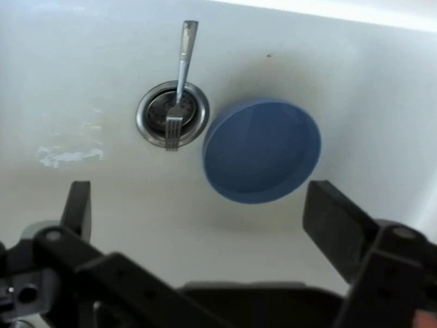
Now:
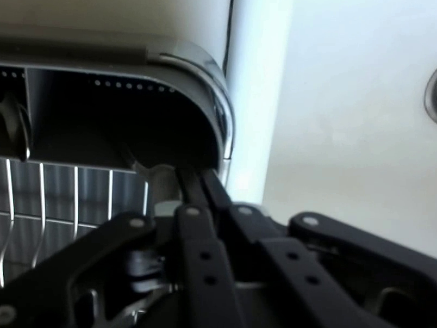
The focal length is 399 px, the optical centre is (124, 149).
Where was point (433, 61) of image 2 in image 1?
[138, 91]
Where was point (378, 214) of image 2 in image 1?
[111, 210]
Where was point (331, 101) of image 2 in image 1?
[63, 119]
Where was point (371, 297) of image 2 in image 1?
on the gripper
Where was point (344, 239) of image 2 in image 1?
on the gripper
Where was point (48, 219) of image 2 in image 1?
out of view
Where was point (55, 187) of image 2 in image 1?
out of view
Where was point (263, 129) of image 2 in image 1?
out of view
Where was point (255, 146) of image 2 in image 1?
out of view
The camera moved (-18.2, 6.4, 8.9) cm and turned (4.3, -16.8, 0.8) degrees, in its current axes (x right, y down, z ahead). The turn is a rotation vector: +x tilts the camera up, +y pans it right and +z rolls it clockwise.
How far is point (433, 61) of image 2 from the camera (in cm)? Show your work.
In image 1: (138, 91)
Lens distortion: small
Without the rotation = (138, 91) rotated by (-4.3, 16.8, -0.8) degrees = (259, 118)
Parallax in x = 259 - 433 = -174 px
Pixels from centre = 259 - 124 = 135 px
Depth = (focal length * move right - pixels from centre * move ahead) / parallax = (399 * (-18.2) - 135 * 8.9) / (-174) = (-7261.8 - 1201.5) / (-174) = -8463.3 / (-174) = 48.6 cm
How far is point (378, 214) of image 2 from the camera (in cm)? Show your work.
In image 1: (111, 210)
Lens distortion: small
Without the rotation = (111, 210) rotated by (-4.3, 16.8, -0.8) degrees = (232, 243)
Parallax in x = 232 - 378 = -146 px
Pixels from centre = 232 - 124 = 108 px
Depth = (focal length * move right - pixels from centre * move ahead) / parallax = (399 * (-18.2) - 108 * 8.9) / (-146) = (-7261.8 - 961.2) / (-146) = -8223 / (-146) = 56.3 cm
